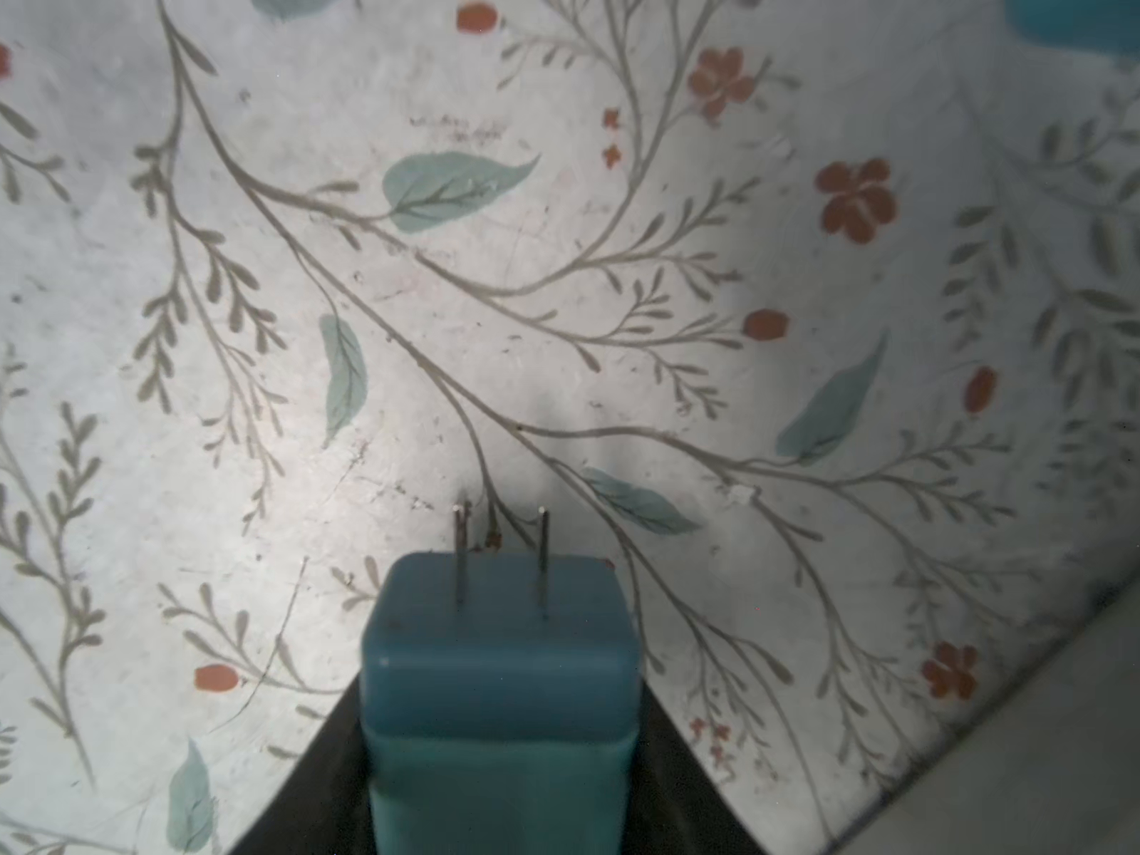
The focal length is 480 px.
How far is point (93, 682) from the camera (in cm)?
11.6
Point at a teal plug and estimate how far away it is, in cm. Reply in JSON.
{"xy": [499, 667], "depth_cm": 6.3}
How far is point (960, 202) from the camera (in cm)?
9.9
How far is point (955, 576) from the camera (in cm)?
11.0
